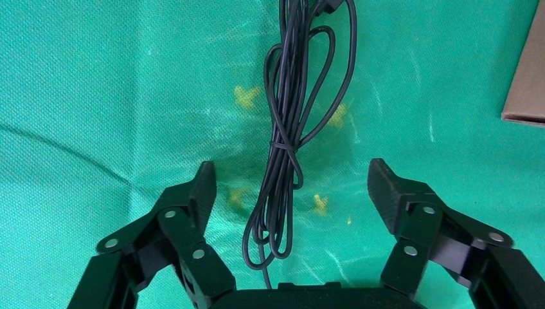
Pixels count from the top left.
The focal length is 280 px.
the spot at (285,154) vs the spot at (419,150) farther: The spot at (419,150).
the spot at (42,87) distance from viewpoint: 141 millimeters.
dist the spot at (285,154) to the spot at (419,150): 106 millimeters.
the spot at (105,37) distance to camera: 141 millimeters.
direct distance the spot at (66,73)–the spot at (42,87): 14 millimeters.
